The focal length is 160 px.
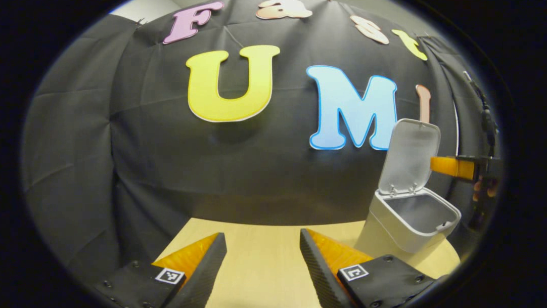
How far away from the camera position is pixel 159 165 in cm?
52.9

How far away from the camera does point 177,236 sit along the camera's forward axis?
47.4 centimetres

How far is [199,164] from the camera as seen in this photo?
0.54 meters

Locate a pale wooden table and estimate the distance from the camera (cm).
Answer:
[261, 259], 46.7 cm

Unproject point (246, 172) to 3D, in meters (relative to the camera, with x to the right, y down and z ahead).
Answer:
(-0.093, 0.071, 0.549)

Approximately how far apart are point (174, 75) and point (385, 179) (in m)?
0.77

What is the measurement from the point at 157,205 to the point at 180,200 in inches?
5.66

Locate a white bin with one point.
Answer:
[404, 227]

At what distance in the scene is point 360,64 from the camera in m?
0.47

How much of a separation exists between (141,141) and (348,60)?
888mm

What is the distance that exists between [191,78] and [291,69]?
0.35 m

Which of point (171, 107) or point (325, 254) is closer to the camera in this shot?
point (325, 254)

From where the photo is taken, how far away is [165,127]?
500mm

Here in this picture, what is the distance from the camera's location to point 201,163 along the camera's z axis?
0.54 m

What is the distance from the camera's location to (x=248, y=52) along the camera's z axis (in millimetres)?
460

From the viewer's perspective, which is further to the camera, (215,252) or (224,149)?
(224,149)

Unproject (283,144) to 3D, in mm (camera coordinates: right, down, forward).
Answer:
(34, -36, 531)

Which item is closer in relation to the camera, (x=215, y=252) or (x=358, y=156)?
(x=215, y=252)

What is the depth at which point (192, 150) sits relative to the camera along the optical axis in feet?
1.72
